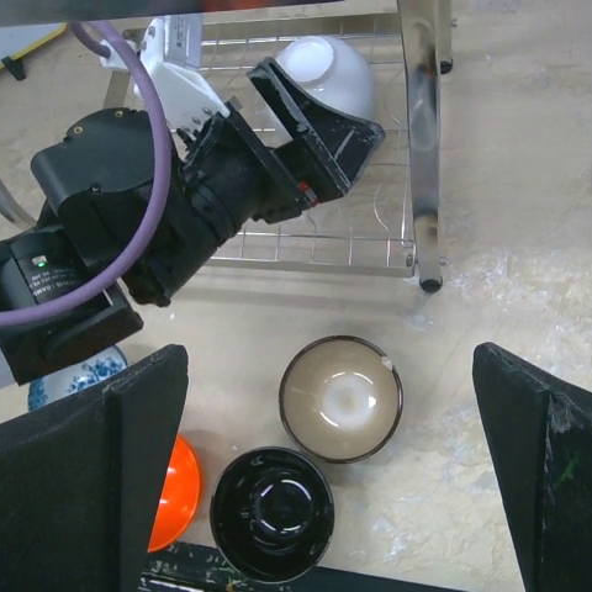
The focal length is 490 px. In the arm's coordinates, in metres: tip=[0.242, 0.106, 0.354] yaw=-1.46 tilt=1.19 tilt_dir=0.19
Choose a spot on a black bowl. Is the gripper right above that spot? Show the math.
Black bowl: pixel (270, 512)
Spot straight below the gripper: (398, 413)
Gap right in the image ≈ -0.127 m
Gap up in the image ≈ -0.087 m
Image right, in the arm's axes = (cos(yaw), sin(yaw)) = (cos(-1.46), sin(-1.46)) = (0.111, -0.994)
Image up, in the arm's axes = (-sin(yaw), cos(yaw)) = (0.994, 0.111)
Move = gap right · image right + gap up · image up = -0.127 · (0.111, -0.994) + (-0.087) · (0.994, 0.111) = (-0.101, 0.117) m
Goal = tip + move = (0.242, 0.106) + (-0.101, 0.117) = (0.141, 0.223) m
Distance to move = √((-0.101)² + 0.117²) = 0.155 m
Lined up (within 0.02 m)? 0.155 ≥ 0.02, so no
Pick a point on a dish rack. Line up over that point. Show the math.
Dish rack: pixel (380, 231)
Spot straight below the gripper: (398, 413)
Gap right in the image ≈ -0.014 m
Gap up in the image ≈ 0.196 m
Image right, in the arm's axes = (cos(yaw), sin(yaw)) = (cos(-1.46), sin(-1.46)) = (0.111, -0.994)
Image up, in the arm's axes = (-sin(yaw), cos(yaw)) = (0.994, 0.111)
Move = gap right · image right + gap up · image up = -0.014 · (0.111, -0.994) + 0.196 · (0.994, 0.111) = (0.193, 0.036) m
Goal = tip + move = (0.242, 0.106) + (0.193, 0.036) = (0.435, 0.142) m
Distance to move = √(0.193² + 0.036²) = 0.196 m
Lined up already (within 0.02 m)? 0.196 ≥ 0.02, so no
